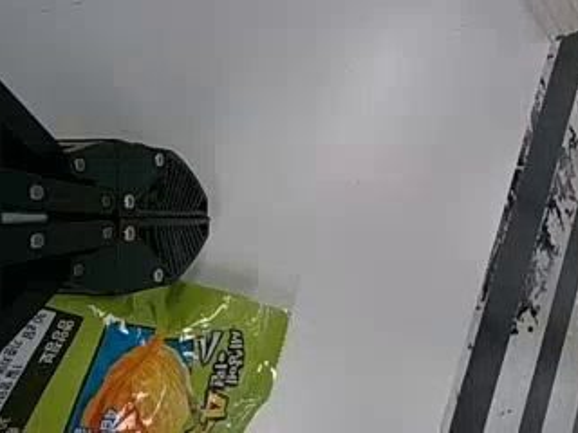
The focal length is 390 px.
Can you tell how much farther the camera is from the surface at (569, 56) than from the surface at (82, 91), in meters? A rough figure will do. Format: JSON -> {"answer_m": 1.8}
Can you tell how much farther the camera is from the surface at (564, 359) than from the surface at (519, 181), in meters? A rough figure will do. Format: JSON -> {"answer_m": 0.5}
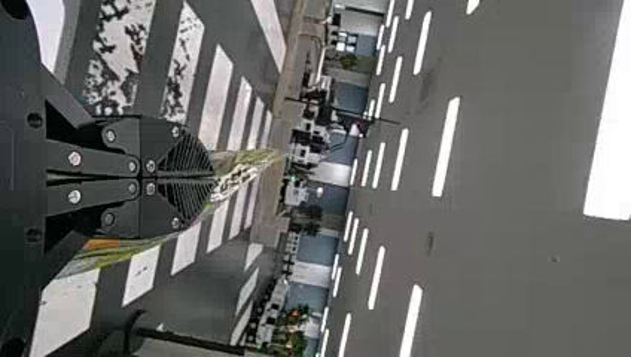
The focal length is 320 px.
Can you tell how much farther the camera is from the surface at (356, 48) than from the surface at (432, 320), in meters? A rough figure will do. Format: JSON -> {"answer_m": 10.9}
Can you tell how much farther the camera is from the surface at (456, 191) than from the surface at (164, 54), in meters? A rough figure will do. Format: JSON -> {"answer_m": 1.3}
